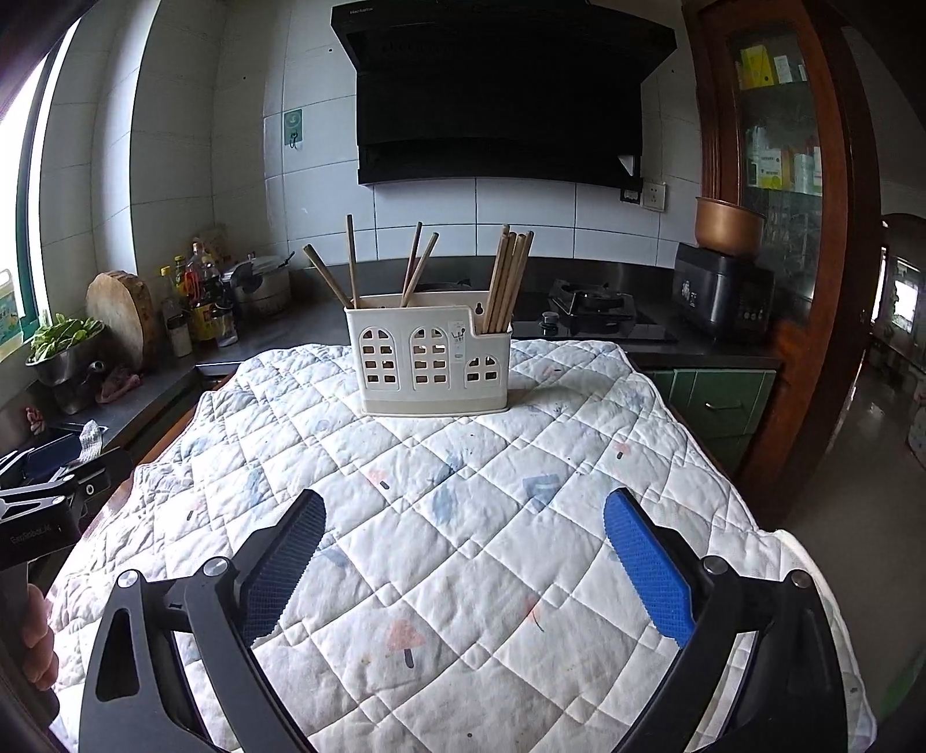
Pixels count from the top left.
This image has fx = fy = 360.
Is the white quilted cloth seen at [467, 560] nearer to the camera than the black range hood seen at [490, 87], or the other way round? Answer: The white quilted cloth
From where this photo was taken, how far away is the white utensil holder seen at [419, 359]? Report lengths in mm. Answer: 416 millimeters
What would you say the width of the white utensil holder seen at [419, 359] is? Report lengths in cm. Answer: 18.7 centimeters
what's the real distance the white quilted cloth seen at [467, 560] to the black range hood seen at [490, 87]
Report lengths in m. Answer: 1.152 meters
